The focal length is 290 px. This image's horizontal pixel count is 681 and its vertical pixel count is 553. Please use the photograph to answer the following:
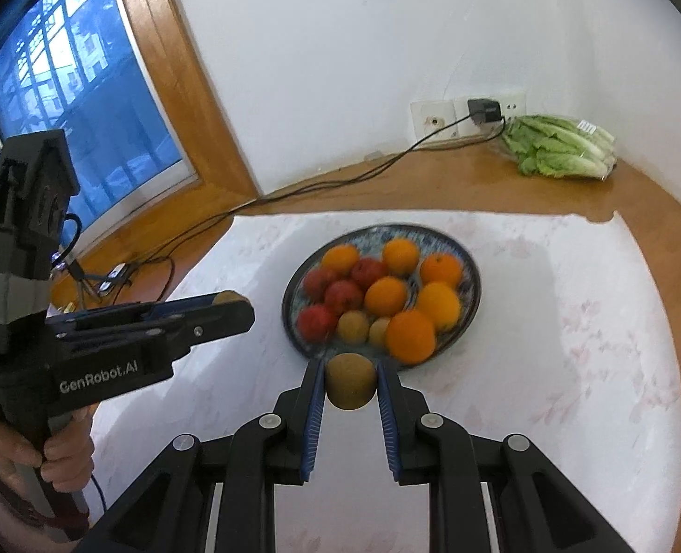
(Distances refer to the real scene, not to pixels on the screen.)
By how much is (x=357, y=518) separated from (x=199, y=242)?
504 millimetres

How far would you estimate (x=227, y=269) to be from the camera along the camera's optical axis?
371mm

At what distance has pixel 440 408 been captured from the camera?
0.170m

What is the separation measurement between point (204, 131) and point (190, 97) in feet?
0.256

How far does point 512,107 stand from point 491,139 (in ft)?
0.604

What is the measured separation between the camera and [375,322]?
21.1 cm

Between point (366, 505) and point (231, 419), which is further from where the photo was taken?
point (231, 419)

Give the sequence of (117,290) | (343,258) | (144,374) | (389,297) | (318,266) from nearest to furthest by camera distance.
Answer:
(144,374)
(389,297)
(343,258)
(318,266)
(117,290)

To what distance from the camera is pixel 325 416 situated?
0.625ft

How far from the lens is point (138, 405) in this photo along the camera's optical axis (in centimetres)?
24.4

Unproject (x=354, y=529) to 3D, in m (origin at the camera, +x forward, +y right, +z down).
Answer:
(0.125, 0.007, 0.156)

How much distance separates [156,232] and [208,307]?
1.831 feet

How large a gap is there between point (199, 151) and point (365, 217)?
1.166ft

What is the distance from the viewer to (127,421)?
230 millimetres

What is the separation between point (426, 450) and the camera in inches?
2.60

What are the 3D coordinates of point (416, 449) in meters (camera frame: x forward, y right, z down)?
(0.067, 0.021, 0.048)

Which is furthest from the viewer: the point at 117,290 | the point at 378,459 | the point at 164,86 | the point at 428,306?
the point at 117,290

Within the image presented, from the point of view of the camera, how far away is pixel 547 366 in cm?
15.9

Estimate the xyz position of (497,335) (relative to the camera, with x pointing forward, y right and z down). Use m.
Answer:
(0.194, 0.120, 0.045)

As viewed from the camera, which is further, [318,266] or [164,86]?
[164,86]

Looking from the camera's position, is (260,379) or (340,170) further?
(340,170)

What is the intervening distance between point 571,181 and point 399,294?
365mm

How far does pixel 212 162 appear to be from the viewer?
48.4 centimetres
